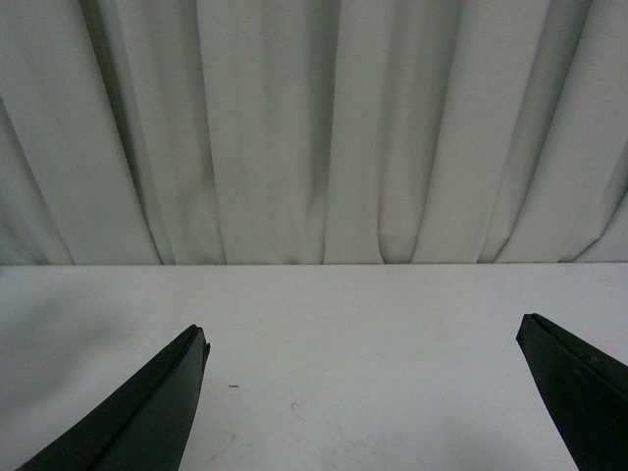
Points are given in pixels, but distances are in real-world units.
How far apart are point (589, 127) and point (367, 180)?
24.4cm

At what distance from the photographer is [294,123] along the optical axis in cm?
43.3

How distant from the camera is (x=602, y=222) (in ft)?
1.663

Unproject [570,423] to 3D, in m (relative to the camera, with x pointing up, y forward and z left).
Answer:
(-0.039, 0.083, -0.055)

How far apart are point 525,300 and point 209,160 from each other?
43.3 cm

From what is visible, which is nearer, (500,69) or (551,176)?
(500,69)

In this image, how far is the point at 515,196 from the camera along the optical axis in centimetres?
49.0

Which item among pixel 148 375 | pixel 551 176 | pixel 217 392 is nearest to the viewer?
pixel 148 375

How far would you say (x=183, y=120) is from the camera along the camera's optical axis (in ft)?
1.431

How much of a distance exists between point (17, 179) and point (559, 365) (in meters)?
0.590

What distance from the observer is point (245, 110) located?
1.359 ft

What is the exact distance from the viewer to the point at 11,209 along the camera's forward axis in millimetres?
510

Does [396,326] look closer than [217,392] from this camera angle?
No

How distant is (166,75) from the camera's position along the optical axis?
40.5 centimetres

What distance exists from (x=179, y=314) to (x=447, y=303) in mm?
337

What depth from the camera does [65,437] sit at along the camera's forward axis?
0.207ft

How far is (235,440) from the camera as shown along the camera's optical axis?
346 mm

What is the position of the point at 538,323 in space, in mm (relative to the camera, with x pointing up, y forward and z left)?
(-20, 92, -53)

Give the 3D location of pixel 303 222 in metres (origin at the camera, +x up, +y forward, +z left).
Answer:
(0.024, 0.511, 0.014)

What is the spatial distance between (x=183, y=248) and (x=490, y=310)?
412mm

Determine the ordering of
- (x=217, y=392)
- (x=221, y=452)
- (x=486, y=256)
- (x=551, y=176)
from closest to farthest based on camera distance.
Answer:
(x=221, y=452) < (x=217, y=392) < (x=551, y=176) < (x=486, y=256)

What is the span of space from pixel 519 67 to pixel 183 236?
0.442m

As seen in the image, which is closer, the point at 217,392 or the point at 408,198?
the point at 217,392
